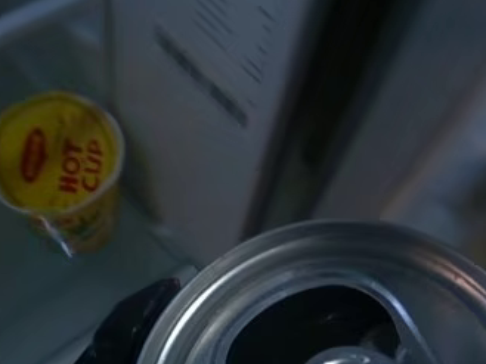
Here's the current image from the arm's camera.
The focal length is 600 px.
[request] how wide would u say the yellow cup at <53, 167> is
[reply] 98 mm
